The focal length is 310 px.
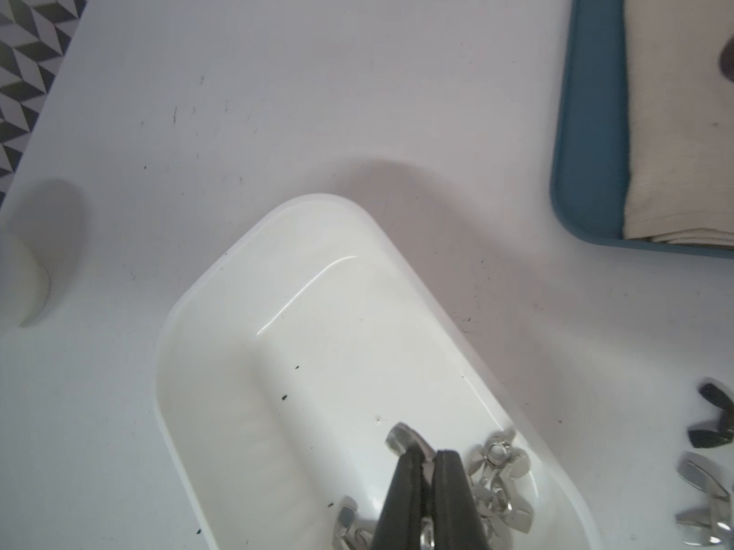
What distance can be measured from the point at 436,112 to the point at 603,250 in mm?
145

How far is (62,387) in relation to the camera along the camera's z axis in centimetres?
28.4

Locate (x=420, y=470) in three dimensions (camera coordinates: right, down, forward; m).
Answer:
(0.015, 0.048, 0.079)

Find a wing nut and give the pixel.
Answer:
(402, 435)

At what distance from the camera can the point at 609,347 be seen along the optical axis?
170 mm

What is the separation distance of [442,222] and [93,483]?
33.0 cm

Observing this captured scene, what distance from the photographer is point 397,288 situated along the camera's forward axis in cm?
21.3

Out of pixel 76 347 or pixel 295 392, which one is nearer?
pixel 295 392

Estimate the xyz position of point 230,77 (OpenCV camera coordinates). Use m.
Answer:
(-0.121, -0.165, 0.292)

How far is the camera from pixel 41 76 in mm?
382

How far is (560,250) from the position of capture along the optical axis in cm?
18.7

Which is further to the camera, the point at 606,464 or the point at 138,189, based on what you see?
the point at 138,189

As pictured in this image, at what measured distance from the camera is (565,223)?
0.602ft

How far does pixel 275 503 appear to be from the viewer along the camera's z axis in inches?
7.85

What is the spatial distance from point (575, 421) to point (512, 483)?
5.0cm

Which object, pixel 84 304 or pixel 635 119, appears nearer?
pixel 635 119

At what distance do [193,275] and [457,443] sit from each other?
23.2 cm

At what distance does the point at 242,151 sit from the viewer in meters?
0.273
